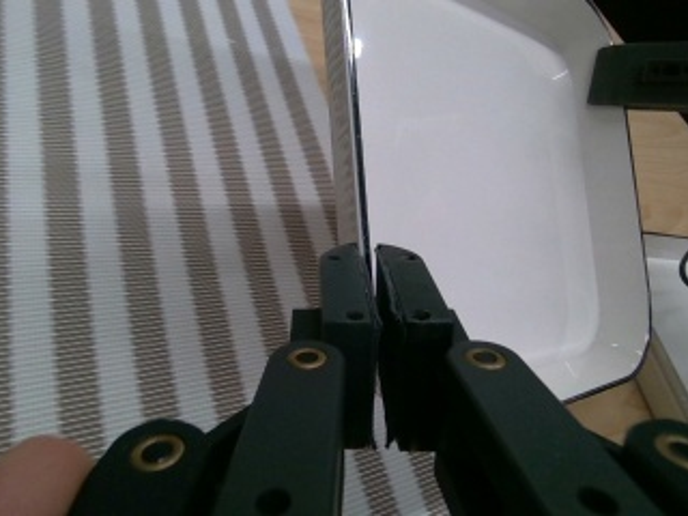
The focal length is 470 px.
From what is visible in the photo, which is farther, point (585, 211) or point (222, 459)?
point (585, 211)

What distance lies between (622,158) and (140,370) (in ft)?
0.71

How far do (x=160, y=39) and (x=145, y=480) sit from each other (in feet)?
0.76

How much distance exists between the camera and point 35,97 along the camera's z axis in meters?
0.18

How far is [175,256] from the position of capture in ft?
0.57

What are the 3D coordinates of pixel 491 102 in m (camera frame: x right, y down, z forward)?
(0.061, -0.065, 0.195)

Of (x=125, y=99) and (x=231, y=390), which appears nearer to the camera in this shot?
(x=231, y=390)

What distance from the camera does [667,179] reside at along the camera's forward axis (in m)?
0.43

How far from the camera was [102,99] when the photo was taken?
19.4cm

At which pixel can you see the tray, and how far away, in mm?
(484,183), 187 mm

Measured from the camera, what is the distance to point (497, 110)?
197mm

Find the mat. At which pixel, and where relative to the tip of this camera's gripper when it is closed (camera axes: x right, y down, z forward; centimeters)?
(87, 194), offset (-10.2, -3.1, 5.7)

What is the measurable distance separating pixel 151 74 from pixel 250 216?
85 mm

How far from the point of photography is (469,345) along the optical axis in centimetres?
7.6

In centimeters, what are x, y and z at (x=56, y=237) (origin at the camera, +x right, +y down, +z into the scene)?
(-10.0, -0.7, 15.8)

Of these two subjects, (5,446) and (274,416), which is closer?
(274,416)

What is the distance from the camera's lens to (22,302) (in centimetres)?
14.4

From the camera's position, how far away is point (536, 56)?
0.21m

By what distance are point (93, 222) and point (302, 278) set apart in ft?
0.27
